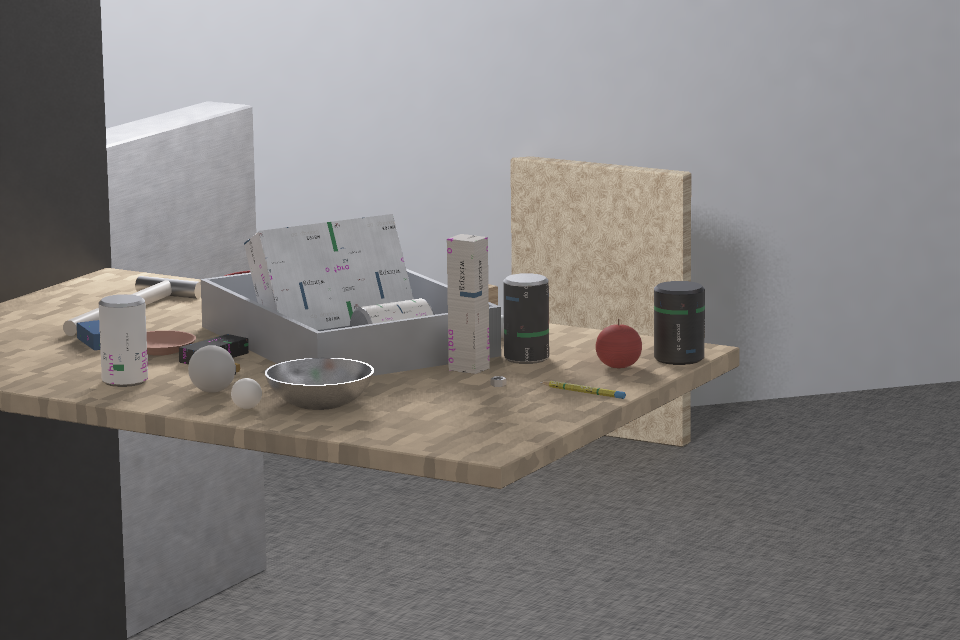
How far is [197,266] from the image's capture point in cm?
617.4

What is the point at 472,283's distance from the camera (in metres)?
4.579

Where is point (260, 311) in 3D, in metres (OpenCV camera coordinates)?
(-0.323, -0.013, 4.711)

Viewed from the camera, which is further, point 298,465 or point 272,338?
point 298,465

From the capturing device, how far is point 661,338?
464.5 cm

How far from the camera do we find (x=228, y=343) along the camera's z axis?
4.709m

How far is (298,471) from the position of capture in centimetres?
719.1

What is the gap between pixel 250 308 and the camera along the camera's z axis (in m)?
4.741

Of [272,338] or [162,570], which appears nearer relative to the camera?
[272,338]

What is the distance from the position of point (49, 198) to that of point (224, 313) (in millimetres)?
489

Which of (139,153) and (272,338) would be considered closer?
(272,338)

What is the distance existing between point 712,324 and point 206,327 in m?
2.920

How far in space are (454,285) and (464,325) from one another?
59 mm

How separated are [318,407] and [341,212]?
9.575 feet

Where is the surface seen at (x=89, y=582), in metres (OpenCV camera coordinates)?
(-0.654, 0.440, 5.367)

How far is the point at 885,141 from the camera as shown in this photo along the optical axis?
7.671m

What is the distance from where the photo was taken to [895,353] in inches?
307.37
